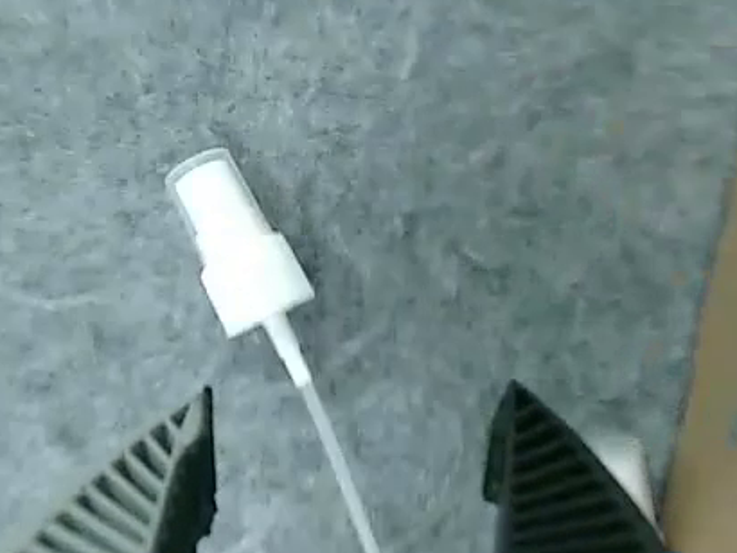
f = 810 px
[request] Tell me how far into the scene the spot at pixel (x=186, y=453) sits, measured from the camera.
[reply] Roughly 11.4 cm.
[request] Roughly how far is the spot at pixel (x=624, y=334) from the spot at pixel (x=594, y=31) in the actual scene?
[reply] Roughly 9.0 cm.
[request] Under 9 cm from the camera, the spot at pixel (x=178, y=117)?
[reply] No.
